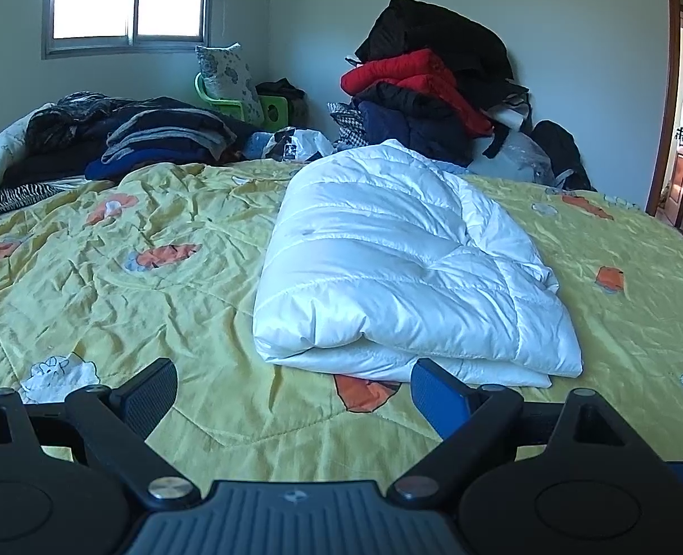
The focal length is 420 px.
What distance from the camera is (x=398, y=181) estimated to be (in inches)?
17.19

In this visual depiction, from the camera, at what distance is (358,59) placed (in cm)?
195.5

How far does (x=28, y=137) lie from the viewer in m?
0.77

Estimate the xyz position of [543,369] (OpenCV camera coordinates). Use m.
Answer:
(0.157, 0.071, 0.293)

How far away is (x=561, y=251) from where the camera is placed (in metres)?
0.57

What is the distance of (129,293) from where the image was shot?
1.235ft

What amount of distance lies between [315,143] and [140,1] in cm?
176.1

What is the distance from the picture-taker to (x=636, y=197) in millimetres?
1822

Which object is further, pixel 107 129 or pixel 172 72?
pixel 172 72

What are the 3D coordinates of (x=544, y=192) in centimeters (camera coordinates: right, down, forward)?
(46.3, -18.6, 86.1)

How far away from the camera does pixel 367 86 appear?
181.8cm

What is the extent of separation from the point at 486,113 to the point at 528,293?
5.607 feet

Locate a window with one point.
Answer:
[129,16]

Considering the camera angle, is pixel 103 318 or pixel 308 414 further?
pixel 103 318

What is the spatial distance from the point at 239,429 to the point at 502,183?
32.29 inches

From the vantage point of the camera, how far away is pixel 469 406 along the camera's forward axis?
0.346 ft

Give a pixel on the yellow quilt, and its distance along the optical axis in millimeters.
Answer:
[75,294], 354 millimeters

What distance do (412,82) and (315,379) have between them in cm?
160.3

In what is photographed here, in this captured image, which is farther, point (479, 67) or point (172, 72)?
point (172, 72)

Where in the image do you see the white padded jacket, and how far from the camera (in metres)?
(407, 278), 0.295 metres
